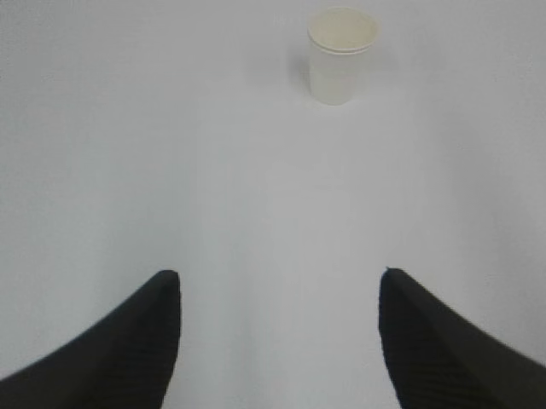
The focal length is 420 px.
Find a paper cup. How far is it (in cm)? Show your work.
Pixel: (342, 33)
Endpoints: (309, 44), (360, 64)
Size in pixels = √((360 - 309)² + (64 - 44)²) = 55 px
Physical size ≈ 5.7 cm
Distance = focal length × physical size / size in pixels = 420 × 5.7 / 55 = 43.5 cm
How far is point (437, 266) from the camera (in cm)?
38.9
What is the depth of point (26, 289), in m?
0.374
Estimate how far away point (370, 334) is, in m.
0.356
